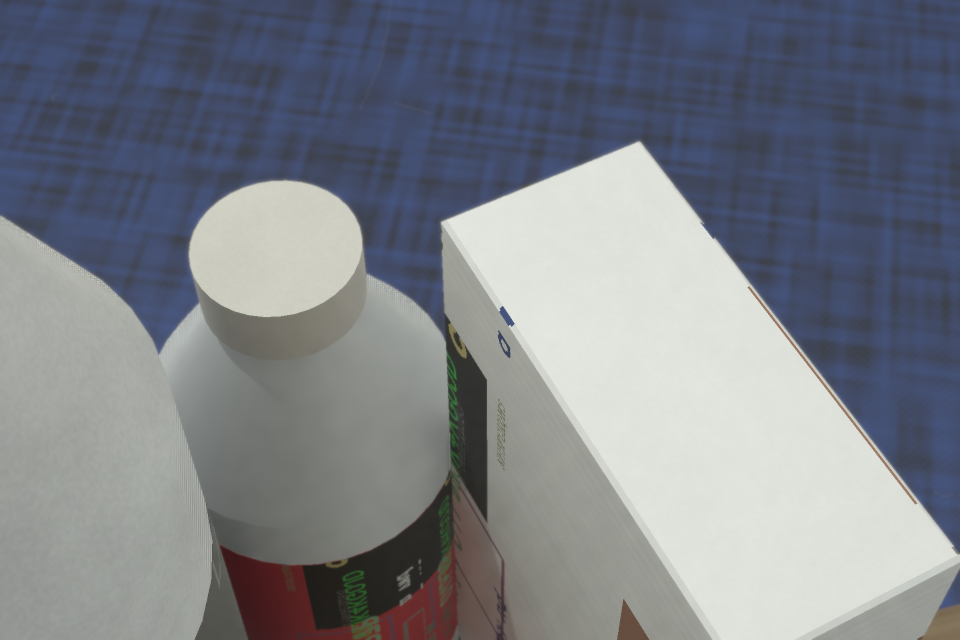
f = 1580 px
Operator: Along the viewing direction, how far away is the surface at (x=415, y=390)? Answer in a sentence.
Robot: Seen from the camera, the surface at (x=415, y=390) lies at a depth of 0.298m.
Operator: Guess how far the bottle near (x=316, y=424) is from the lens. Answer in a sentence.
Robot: The distance between the lens and the bottle near (x=316, y=424) is 0.285m.
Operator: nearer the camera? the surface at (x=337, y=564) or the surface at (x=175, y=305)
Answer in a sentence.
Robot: In the depth comparison of the surface at (x=337, y=564) and the surface at (x=175, y=305), the closer one is the surface at (x=337, y=564).
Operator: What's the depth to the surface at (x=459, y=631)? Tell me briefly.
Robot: The camera depth at the surface at (x=459, y=631) is 0.380m.
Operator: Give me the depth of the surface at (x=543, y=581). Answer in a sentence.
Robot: Judging by eye, the surface at (x=543, y=581) is 0.284m from the camera.
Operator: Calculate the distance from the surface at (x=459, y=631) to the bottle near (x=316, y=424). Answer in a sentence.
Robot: The 3D distance between the surface at (x=459, y=631) and the bottle near (x=316, y=424) comes to 0.113m.
